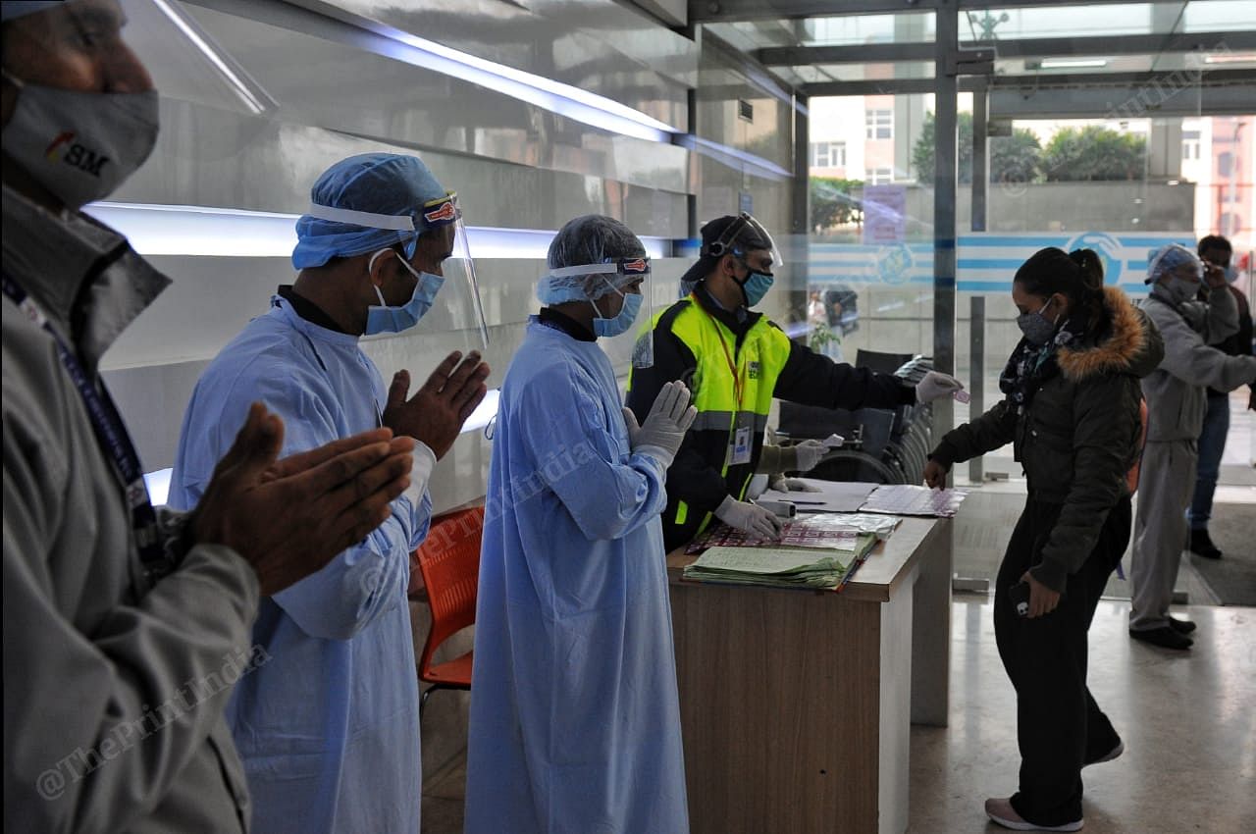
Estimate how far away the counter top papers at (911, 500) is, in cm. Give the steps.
Edges: (867, 496), (960, 505)
True span ≈ 28.2 cm
Span in the image = √((960 - 867)² + (505 - 496)²) = 93 px
Focal length ≈ 1190 px
Depth = focal length × true span / span in the image = 1190 × 28.2 / 93 = 360.8 cm
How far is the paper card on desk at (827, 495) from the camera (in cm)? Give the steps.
Edges: (759, 499), (880, 487)
True span ≈ 36.9 cm
Span in the image = √((880 - 759)² + (499 - 487)²) = 122 px
Depth = focal length × true span / span in the image = 1190 × 36.9 / 122 = 359.9 cm
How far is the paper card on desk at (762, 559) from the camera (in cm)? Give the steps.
Edges: (695, 561), (851, 560)
True span ≈ 37.4 cm
Span in the image = √((851 - 695)² + (561 - 560)²) = 156 px
Depth = focal length × true span / span in the image = 1190 × 37.4 / 156 = 285.3 cm
